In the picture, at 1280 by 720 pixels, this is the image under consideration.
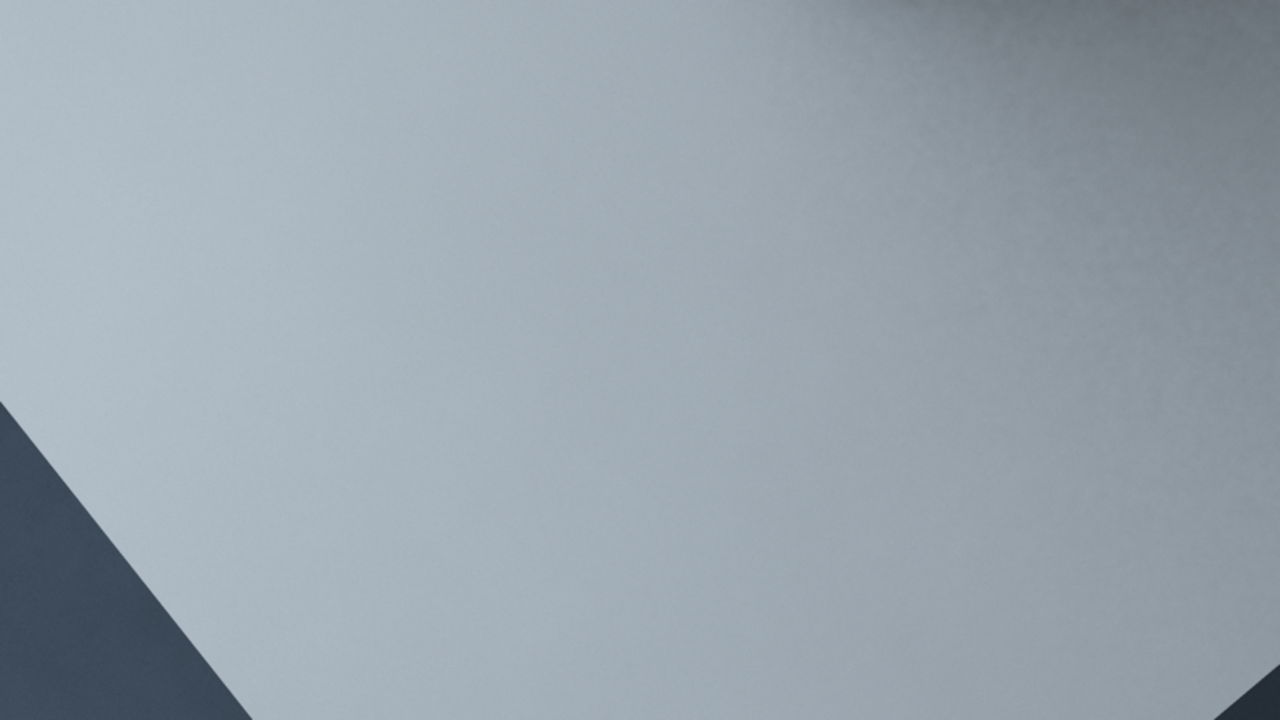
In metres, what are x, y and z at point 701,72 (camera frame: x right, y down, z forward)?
(0.010, -0.045, 0.413)

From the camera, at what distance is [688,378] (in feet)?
1.34

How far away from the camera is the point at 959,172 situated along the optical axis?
41.1 cm

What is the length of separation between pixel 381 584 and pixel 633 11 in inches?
3.81

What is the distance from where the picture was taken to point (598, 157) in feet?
1.35

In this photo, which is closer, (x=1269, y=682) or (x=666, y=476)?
(x=666, y=476)

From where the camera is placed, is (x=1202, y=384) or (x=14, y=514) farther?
(x=14, y=514)

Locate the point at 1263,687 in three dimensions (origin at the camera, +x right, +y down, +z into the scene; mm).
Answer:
(159, 83, 679)

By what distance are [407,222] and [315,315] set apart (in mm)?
20

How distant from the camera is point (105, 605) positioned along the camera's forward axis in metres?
0.68

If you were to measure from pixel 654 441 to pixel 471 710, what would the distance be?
49mm

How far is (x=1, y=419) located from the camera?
0.69 meters

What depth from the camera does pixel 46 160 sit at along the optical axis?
41.2cm

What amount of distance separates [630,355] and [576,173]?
1.16 inches

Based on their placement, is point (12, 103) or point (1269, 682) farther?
point (1269, 682)

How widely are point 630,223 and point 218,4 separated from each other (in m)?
0.07

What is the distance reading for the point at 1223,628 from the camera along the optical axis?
15.84 inches

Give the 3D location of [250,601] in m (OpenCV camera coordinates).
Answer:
(-0.059, 0.037, 0.403)

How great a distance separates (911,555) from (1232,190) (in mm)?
75

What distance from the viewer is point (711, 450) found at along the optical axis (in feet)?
1.33

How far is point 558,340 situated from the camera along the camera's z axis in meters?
0.41
